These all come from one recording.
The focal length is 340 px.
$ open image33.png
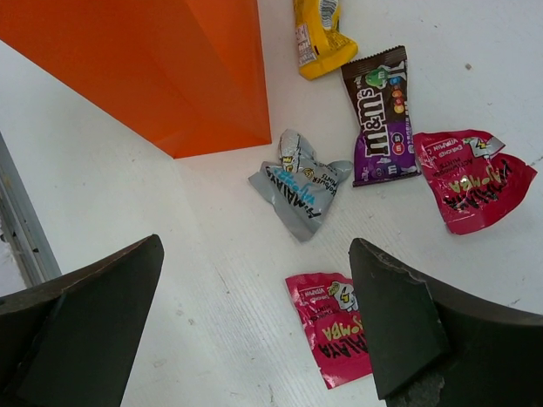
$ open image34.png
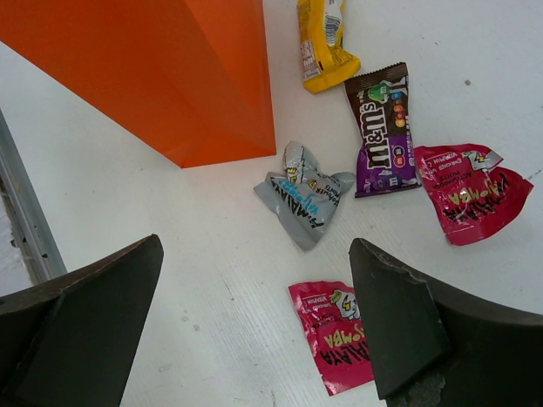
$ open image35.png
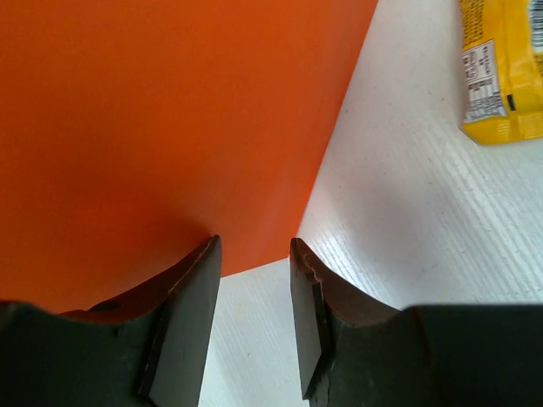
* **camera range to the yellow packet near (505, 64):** 6.5 in
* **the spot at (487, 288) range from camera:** 7.8 in
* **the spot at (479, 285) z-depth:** 7.8 in
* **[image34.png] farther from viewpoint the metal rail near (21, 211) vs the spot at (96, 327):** the metal rail near (21, 211)
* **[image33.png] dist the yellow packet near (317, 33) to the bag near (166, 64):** 7.1 in
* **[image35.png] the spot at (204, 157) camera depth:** 5.2 in
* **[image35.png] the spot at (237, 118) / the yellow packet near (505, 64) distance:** 5.3 in
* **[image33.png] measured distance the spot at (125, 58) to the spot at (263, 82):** 7.0 in
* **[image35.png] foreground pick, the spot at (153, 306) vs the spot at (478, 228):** the spot at (153, 306)
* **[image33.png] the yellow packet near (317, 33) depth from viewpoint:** 13.3 in
